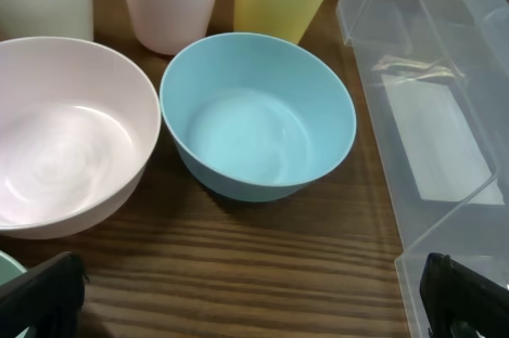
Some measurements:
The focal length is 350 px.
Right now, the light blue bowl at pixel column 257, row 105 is eighteen centimetres from the gripper tips.
